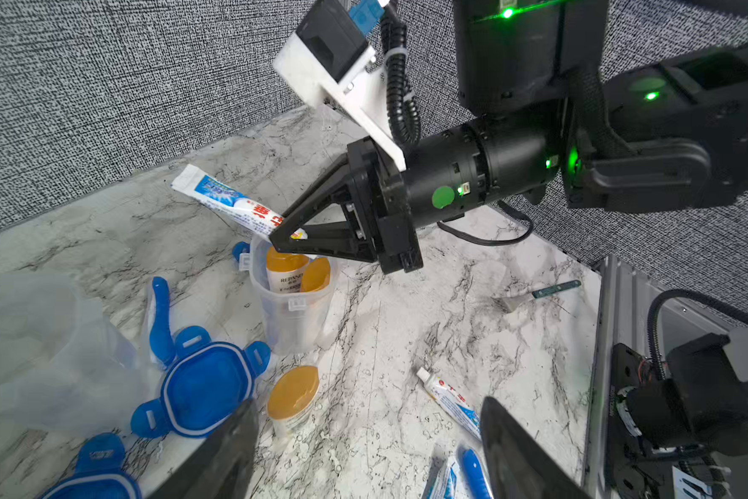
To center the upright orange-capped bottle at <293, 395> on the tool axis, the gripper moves 4.9 centimetres to the left and 8.7 centimetres down.
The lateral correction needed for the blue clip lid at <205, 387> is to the left.
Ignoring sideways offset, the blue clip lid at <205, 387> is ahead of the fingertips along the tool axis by 13.6 centimetres.
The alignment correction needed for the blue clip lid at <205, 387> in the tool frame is 16.0 centimetres to the left and 15.9 centimetres down.
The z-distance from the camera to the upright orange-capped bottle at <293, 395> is 19.8 centimetres.
